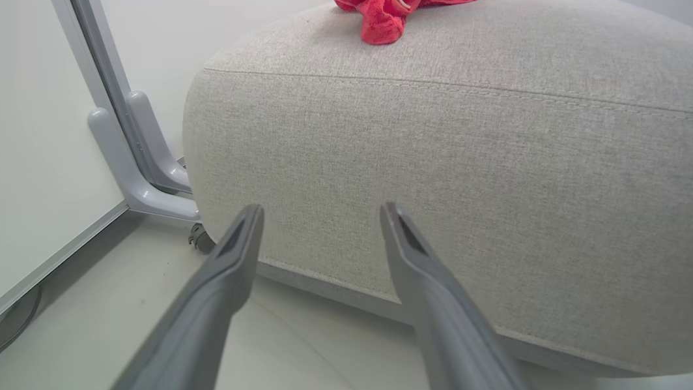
(1) Which is closer to the camera if you compare the point at column 108, row 252 and the point at column 626, row 370?
Solution: the point at column 626, row 370
(2) Say whether the point at column 411, row 346 is located less than 18 centimetres from the camera that shot this. (yes/no)
Solution: no
(3) Compute the depth of the point at column 376, row 318 in camera coordinates. Don't use digits.
Solution: forty-six centimetres
(4) What's the additional depth of the point at column 166, row 81 compared with the point at column 350, row 20? Don't use digits.
Solution: twenty-eight centimetres
(5) If I'm looking through this camera, how far away is the point at column 150, row 68? Don't use digits.
Solution: fifty-five centimetres
(6) How far do you reckon the point at column 626, row 370 is from the point at column 150, row 68? Don't use digits.
Solution: seventy-seven centimetres
(7) Compute the norm of the vector from the point at column 108, row 252 to the point at column 411, row 346. Don't use digits.
Solution: fifty-four centimetres
